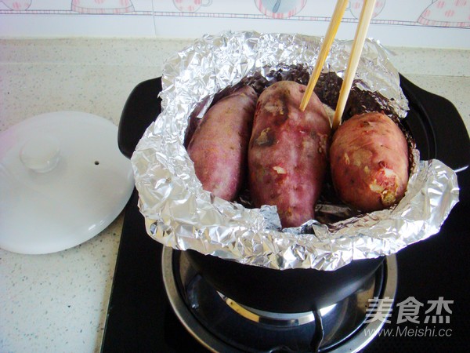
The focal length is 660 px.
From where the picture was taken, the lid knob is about 26.2 inches away.
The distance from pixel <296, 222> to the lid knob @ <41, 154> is 11.2 inches.
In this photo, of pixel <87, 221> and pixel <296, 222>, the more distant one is pixel <87, 221>.
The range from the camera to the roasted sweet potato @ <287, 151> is 22.3 inches.
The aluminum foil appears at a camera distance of 19.6 inches.
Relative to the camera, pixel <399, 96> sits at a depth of 23.7 inches.
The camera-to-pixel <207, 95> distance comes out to 24.7 inches.
